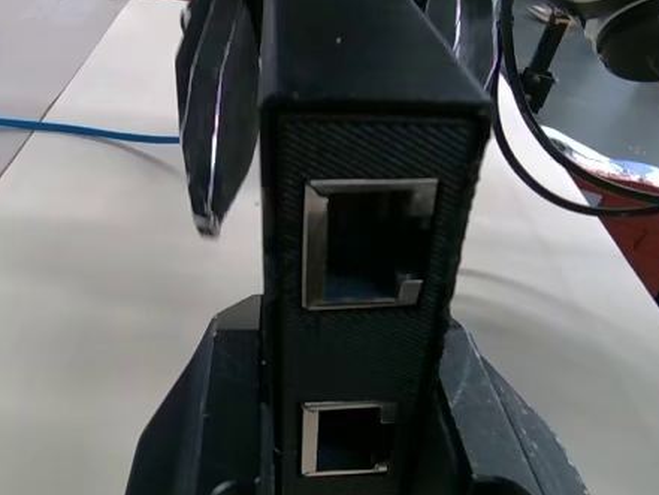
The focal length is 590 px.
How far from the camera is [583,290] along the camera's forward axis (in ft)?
1.150

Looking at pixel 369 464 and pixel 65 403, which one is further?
pixel 65 403

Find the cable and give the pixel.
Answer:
(53, 126)

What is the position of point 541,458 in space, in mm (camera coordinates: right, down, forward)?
(23, 23, 63)

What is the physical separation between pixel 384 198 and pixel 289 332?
0.018m

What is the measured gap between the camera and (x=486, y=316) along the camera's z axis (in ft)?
1.048

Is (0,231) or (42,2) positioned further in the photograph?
(42,2)

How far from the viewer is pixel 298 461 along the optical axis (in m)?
0.073

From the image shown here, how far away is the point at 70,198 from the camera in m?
0.321

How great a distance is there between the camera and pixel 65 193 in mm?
323

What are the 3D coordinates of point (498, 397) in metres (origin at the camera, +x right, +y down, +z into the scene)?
(0.020, 0.018, 0.070)

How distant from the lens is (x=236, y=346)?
75 mm

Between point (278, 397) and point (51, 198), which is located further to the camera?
point (51, 198)

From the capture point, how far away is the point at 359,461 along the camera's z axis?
0.242ft

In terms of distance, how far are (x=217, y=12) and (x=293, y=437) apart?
0.088 m

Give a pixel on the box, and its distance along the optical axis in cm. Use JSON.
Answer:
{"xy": [372, 165], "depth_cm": 5.9}

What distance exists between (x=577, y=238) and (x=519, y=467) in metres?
0.359

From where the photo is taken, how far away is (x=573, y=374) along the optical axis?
296mm
